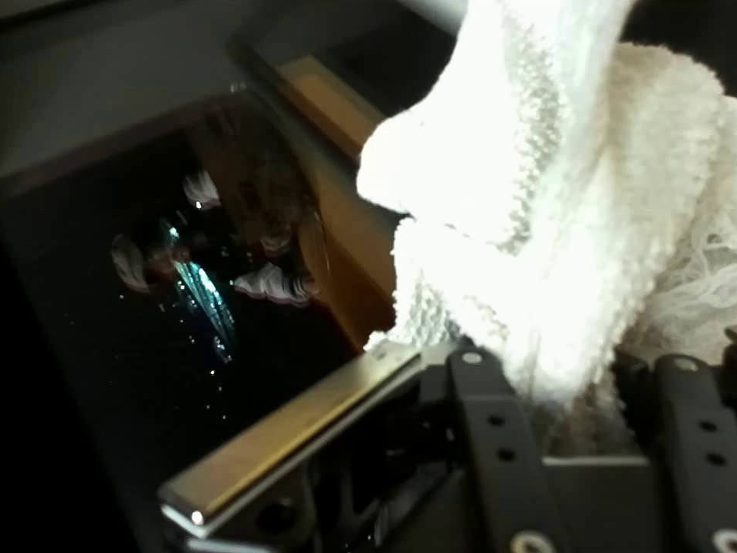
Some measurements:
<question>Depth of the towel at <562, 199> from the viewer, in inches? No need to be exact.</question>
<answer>5 in</answer>
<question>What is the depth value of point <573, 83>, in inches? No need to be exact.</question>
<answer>5 in</answer>
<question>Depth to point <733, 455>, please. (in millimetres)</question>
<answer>83 mm</answer>
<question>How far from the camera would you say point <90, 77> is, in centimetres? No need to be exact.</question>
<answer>64 cm</answer>
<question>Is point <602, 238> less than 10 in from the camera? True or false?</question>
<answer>true</answer>
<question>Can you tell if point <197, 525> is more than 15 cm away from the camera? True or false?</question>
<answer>false</answer>
